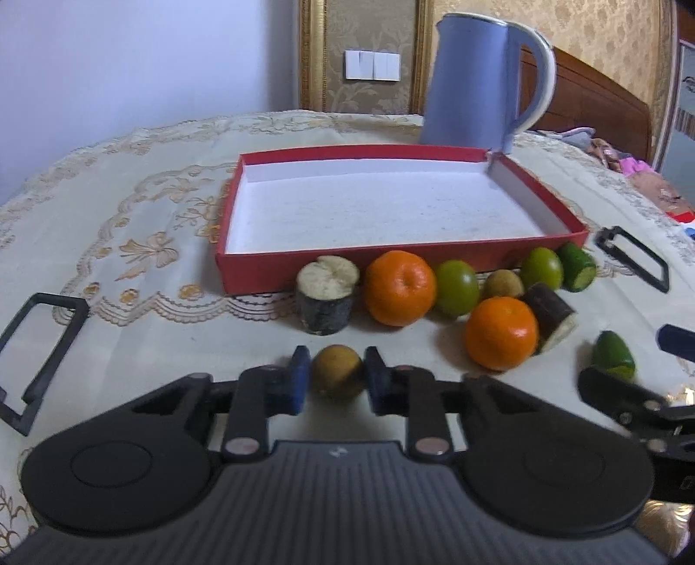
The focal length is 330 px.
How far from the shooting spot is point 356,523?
0.04 meters

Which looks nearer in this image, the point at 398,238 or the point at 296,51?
the point at 398,238

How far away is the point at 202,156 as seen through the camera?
422 millimetres

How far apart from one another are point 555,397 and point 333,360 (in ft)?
0.44

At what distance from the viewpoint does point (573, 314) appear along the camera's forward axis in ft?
0.52

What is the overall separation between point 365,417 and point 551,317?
0.12 meters

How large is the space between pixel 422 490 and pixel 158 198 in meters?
0.37

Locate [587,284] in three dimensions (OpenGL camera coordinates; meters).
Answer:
(0.215, -0.009, -0.217)

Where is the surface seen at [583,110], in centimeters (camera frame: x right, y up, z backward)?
(113.2, 75.6, -102.0)

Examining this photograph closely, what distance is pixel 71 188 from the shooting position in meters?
0.37

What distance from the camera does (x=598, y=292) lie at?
0.22 m

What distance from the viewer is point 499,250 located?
215mm

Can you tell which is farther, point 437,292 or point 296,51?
point 296,51

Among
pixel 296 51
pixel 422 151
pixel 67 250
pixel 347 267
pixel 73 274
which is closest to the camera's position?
pixel 347 267

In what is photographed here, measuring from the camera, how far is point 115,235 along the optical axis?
26.5 cm

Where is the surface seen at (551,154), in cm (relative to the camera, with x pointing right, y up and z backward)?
(45.4, 25.4, -54.1)

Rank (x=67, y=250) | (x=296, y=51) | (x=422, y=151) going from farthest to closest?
(x=296, y=51)
(x=422, y=151)
(x=67, y=250)

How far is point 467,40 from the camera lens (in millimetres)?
333

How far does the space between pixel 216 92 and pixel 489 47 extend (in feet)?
2.54

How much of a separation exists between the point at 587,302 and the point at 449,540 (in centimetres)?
25.9

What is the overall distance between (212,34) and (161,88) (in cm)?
21.5

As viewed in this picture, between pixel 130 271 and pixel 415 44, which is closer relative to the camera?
pixel 130 271

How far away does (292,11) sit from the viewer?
0.70 metres
